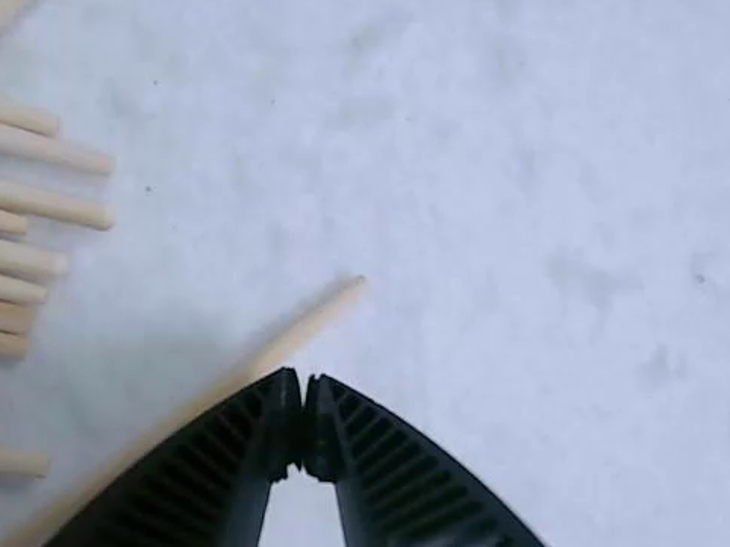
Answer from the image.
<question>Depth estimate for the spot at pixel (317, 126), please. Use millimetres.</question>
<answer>154</answer>
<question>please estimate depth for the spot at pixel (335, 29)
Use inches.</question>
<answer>6</answer>
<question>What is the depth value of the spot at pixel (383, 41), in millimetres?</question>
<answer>163</answer>
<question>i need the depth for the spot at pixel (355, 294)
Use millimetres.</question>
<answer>149</answer>
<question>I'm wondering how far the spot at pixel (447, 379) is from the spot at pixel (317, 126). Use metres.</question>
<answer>0.06</answer>
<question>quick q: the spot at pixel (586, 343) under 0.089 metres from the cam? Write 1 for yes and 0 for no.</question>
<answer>0</answer>
